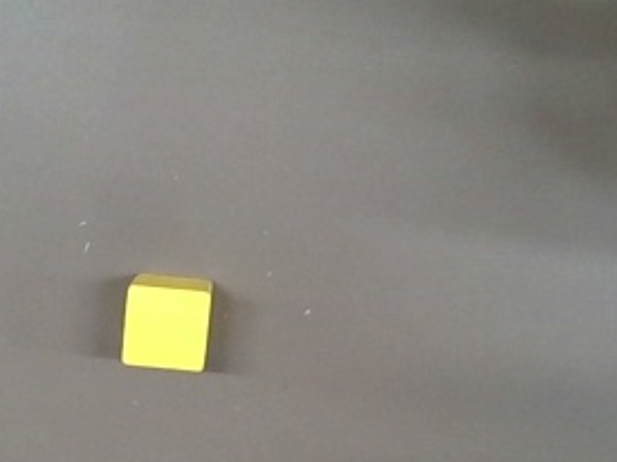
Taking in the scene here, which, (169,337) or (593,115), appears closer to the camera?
(169,337)

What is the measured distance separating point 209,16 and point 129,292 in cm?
17.9

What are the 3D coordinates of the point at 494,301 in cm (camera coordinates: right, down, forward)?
(11.9, 4.7, 58.1)

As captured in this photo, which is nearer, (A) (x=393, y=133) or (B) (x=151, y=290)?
(B) (x=151, y=290)

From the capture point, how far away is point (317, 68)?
0.556m

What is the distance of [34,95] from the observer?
1.781 feet

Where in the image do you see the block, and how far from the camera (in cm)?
(167, 324), 51.4 cm

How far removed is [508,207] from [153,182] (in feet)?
0.742

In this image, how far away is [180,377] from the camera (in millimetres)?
570

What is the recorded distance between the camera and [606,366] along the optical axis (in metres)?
0.592

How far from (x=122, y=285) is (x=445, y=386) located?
22.3cm

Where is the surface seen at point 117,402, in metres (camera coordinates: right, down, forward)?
(-0.128, 0.115, 0.568)

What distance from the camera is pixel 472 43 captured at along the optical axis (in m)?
0.562

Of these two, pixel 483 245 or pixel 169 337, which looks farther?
pixel 483 245

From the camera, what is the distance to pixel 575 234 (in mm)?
581

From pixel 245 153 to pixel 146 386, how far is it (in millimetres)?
168

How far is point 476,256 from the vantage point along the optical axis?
0.577 metres

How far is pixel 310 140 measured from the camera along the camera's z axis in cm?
56.1
